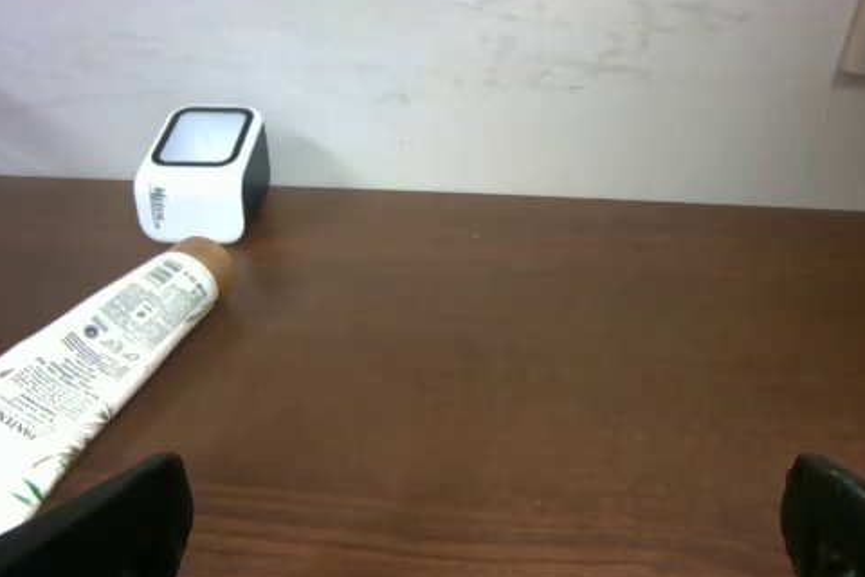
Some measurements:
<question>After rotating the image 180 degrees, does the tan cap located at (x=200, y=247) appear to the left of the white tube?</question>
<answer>Yes</answer>
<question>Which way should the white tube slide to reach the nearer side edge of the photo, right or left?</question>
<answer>Left</answer>
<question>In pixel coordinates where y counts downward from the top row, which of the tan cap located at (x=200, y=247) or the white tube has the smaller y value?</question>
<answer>The tan cap</answer>
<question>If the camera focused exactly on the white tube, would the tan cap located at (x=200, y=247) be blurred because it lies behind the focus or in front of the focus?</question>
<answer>Behind the focus</answer>
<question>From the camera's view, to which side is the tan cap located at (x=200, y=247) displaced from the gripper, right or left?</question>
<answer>Left</answer>
